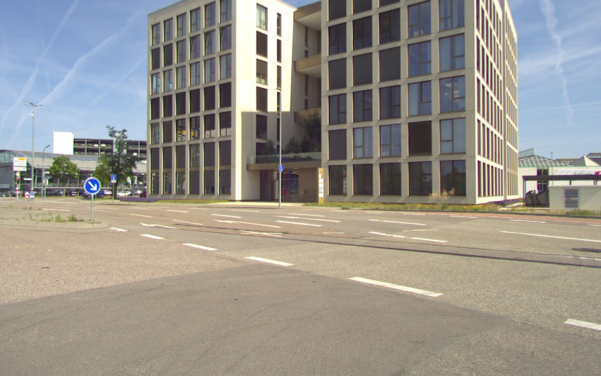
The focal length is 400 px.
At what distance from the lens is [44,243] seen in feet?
36.6

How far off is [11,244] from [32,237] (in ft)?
5.14

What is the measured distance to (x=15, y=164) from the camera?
170 feet

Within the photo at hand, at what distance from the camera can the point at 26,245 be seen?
34.9ft

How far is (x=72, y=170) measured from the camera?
7113 cm

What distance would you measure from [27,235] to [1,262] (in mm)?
6352

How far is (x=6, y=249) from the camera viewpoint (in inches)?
379

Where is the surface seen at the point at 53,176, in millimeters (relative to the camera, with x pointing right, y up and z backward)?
(-50034, 2125, -68778)

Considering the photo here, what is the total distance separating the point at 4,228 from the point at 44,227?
7.17 ft

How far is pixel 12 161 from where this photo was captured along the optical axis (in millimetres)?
51363

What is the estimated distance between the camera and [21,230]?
14.7 meters

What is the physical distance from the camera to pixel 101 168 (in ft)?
197

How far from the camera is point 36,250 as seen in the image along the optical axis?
31.4ft

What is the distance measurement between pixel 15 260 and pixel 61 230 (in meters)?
6.87

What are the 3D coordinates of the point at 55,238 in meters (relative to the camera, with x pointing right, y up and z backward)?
(-8.82, -1.62, -12.23)

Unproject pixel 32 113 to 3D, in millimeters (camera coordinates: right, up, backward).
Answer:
(-44110, 11013, -55528)
